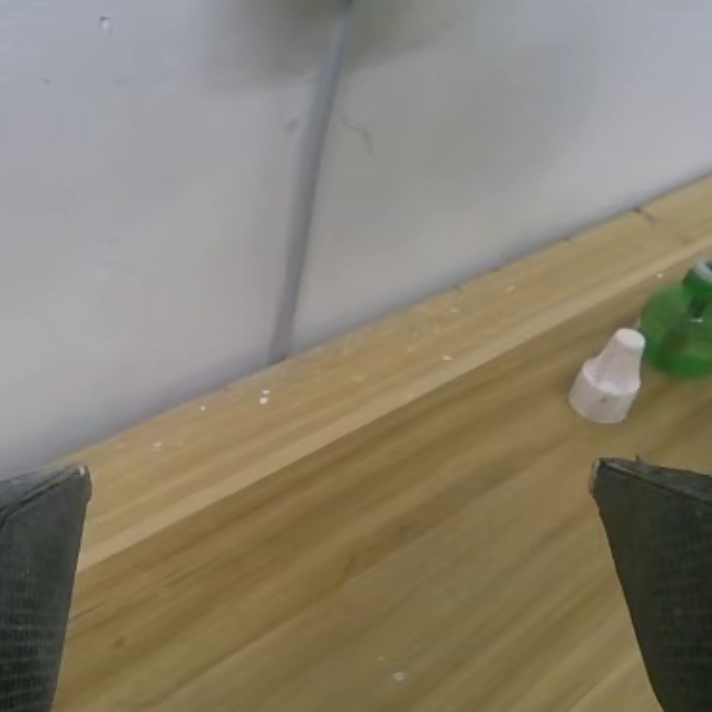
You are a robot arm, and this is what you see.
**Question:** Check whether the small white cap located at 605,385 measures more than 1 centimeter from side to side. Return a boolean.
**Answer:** true

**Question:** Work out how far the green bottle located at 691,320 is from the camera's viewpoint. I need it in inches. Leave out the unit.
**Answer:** 14.1

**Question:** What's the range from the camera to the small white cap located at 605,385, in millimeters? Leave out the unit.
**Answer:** 340

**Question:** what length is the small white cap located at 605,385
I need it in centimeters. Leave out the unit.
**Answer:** 4.4

